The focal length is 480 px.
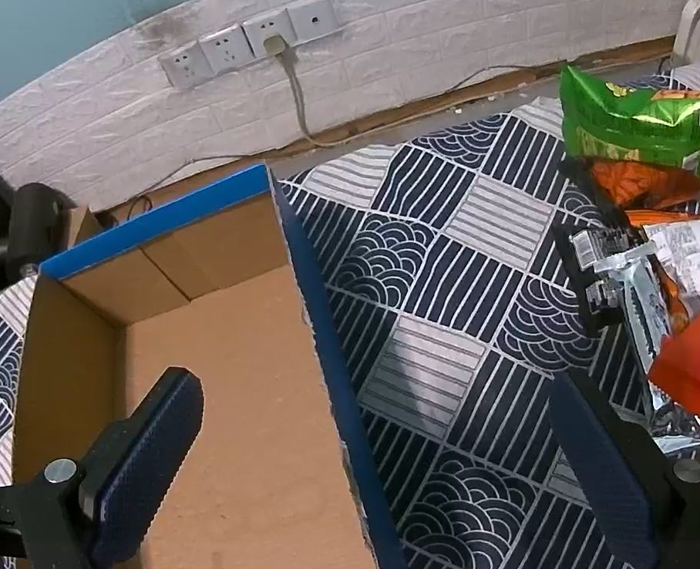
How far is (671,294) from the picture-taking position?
0.877 feet

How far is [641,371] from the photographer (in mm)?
266

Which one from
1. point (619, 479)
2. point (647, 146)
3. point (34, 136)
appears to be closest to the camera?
point (619, 479)

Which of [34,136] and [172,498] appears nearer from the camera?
[172,498]

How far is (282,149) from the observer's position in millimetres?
990

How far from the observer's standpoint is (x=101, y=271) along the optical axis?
35.9 cm

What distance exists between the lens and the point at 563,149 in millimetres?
386

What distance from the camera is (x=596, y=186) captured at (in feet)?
1.042

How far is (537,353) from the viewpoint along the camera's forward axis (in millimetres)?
306

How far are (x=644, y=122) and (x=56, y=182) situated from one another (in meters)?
1.104

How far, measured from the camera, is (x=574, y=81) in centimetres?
29.0

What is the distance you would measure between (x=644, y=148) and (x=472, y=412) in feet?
0.705

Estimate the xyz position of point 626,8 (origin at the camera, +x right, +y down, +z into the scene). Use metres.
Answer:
(0.617, -0.605, 0.791)

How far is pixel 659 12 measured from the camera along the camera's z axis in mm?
801

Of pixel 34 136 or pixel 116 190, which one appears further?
pixel 116 190

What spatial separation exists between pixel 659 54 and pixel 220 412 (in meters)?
1.205

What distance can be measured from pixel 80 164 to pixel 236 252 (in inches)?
29.88

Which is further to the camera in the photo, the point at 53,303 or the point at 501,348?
the point at 53,303

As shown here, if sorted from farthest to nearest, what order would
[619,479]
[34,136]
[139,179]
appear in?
[139,179], [34,136], [619,479]

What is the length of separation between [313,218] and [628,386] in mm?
295

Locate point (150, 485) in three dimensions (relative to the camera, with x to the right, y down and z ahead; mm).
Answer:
(-40, 41, 84)

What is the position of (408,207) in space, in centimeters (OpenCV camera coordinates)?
(4.8, -6.2, 37.8)

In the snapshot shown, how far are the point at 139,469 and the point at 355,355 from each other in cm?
27.6
